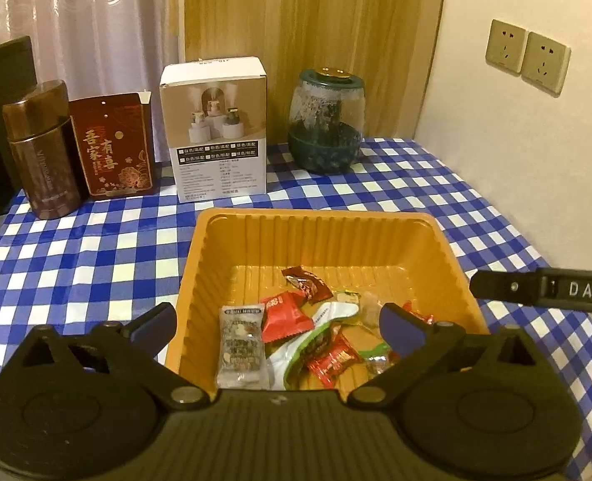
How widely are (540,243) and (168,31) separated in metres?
1.359

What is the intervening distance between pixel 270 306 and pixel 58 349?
23.4 cm

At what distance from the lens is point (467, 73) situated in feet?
1.608

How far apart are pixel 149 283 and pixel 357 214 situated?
251 mm

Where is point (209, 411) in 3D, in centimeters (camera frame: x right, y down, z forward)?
(-1.7, 3.5, 5.5)

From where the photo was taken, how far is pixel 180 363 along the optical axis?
0.203 m

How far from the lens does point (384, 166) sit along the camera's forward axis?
57.1cm

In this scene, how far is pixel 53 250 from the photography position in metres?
0.334

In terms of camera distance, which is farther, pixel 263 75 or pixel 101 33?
pixel 101 33

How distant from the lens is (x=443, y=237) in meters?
0.330

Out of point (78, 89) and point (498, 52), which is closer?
point (498, 52)

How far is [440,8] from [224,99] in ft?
1.726

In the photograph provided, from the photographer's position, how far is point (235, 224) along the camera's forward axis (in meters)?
0.336

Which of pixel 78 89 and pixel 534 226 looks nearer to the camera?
pixel 534 226

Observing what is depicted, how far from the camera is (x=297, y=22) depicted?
43.0 cm

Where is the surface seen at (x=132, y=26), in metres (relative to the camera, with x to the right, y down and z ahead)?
(-0.647, -0.859, 0.897)

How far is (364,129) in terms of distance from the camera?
0.633 metres
